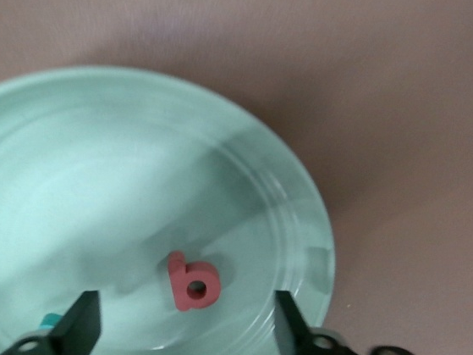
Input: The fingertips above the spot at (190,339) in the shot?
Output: yes
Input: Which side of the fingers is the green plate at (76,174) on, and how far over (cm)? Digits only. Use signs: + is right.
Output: -4.9
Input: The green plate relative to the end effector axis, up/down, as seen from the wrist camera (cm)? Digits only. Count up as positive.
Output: +6.4
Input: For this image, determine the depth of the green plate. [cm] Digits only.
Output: 14.8
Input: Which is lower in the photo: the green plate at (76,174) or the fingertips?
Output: the fingertips
